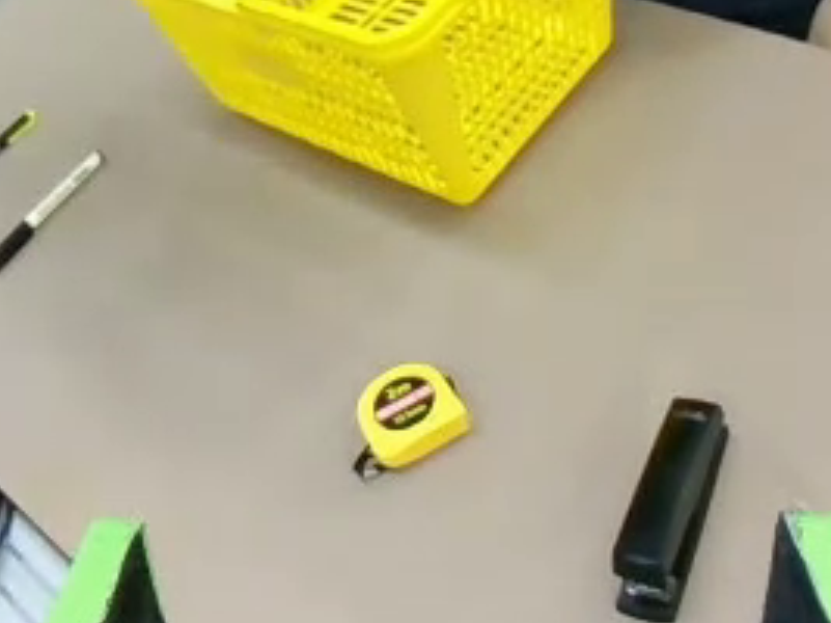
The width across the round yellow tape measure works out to 59 mm.
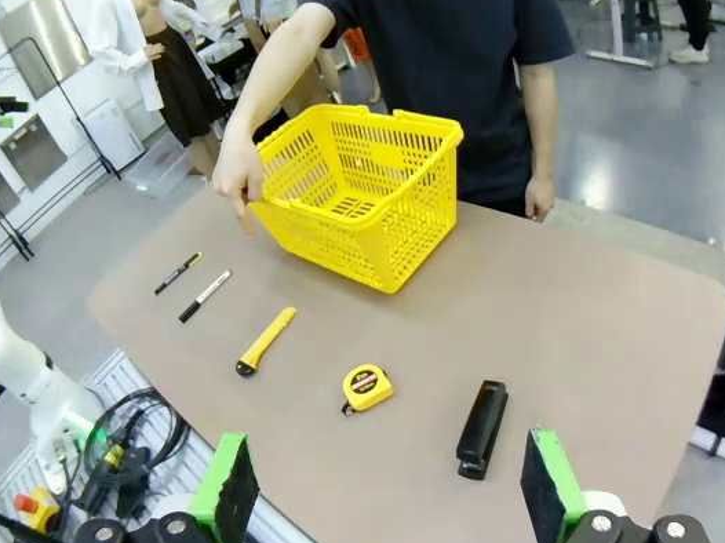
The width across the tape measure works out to 59 mm.
